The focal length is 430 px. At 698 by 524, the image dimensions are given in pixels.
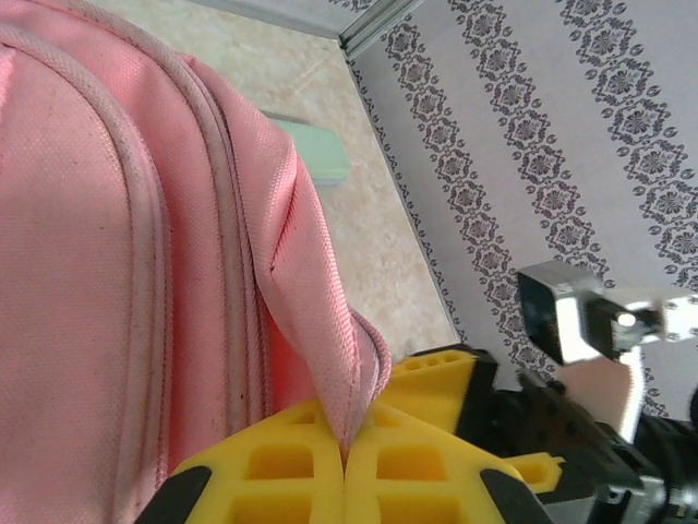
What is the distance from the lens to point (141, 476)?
0.333ft

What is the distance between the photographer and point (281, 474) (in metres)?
0.073

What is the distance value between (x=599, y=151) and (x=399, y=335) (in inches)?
15.60

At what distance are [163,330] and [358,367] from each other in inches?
2.17

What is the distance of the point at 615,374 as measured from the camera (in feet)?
0.651

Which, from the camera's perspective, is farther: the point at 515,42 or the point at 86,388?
the point at 515,42

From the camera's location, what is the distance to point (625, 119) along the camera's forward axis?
59.3 centimetres

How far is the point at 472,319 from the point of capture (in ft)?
2.625

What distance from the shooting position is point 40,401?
0.096 meters

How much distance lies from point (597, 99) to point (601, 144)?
6.3cm

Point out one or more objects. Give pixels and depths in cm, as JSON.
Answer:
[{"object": "pink fabric", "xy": [327, 328], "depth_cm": 8.1}]

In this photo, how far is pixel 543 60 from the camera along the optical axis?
0.637 m

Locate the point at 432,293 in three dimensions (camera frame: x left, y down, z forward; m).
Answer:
(-0.152, 0.046, 0.720)

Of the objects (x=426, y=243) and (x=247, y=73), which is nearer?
(x=247, y=73)

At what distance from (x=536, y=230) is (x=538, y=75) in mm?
238

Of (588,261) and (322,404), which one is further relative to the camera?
(588,261)

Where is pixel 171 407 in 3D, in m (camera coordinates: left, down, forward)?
(0.042, 0.035, 0.106)

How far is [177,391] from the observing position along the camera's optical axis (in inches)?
4.17
